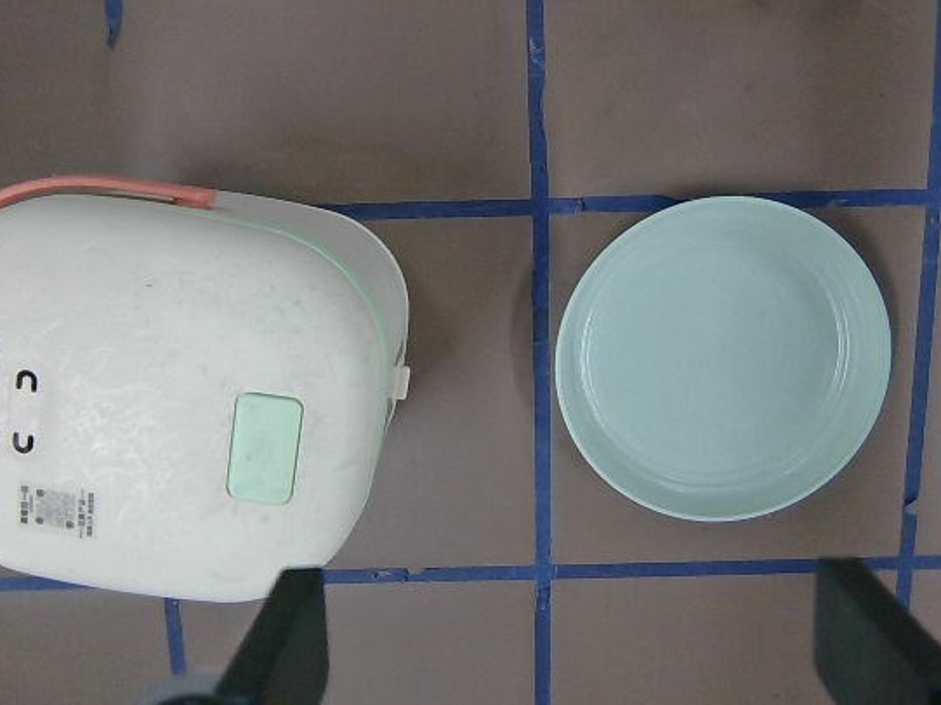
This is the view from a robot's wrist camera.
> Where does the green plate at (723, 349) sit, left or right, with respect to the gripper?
Right
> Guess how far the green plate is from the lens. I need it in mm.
About 492 millimetres
